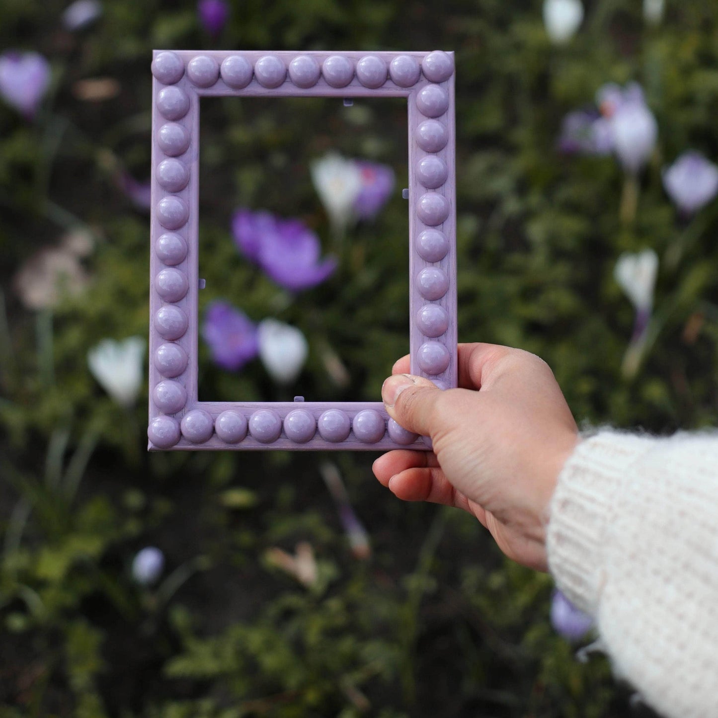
Q1. How far from the white crocus flower located at (337, 187) is the purple wooden frame located at (182, 240)?
A1. Around 22.1 centimeters.

Q2. Please report the distance between the lens and the white crocus flower located at (337, 187).
A2. Around 74.3 centimeters.

Q3. In this image, is the purple wooden frame located at (182, 240) over 100 centimeters away from the camera?
A3. No.

Q4. Could you estimate how far the point at (653, 330) is from the camera?
A4. Around 77.3 centimeters.

Q5. Depth to the point at (477, 418), please.
A5. Around 51.3 centimeters.

Q6. Tell me how far into the scene the point at (708, 486) sits, measured from the camera.
A6. Around 46.8 centimeters.

